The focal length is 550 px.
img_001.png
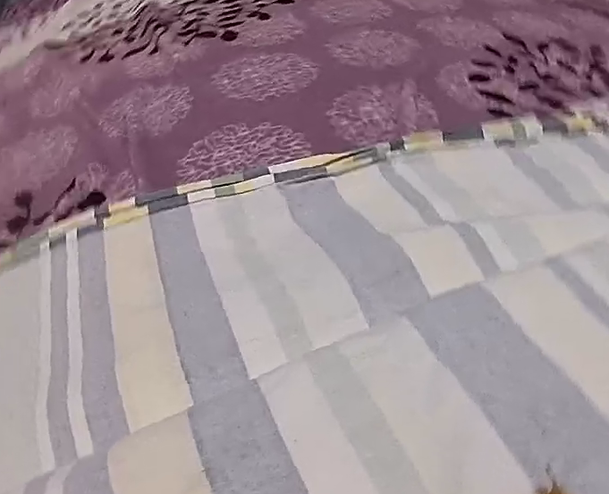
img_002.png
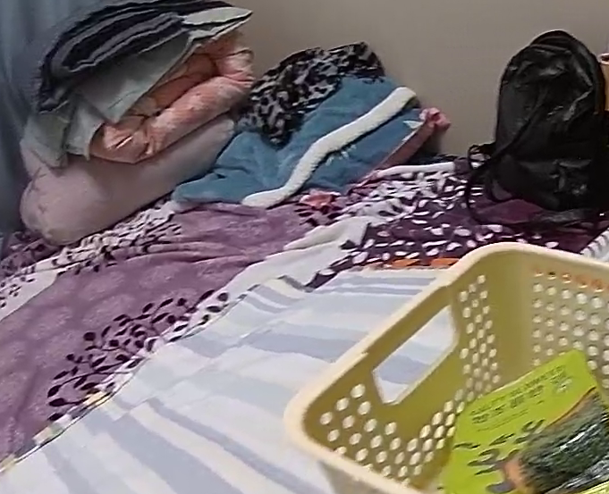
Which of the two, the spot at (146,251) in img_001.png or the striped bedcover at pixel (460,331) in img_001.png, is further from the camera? the spot at (146,251) in img_001.png
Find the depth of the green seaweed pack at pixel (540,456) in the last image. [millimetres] 188 millimeters
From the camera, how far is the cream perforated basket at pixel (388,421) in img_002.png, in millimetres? 266 millimeters
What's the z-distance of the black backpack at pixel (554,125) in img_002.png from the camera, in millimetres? 796 millimeters
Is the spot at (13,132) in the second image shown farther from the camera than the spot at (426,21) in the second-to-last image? yep
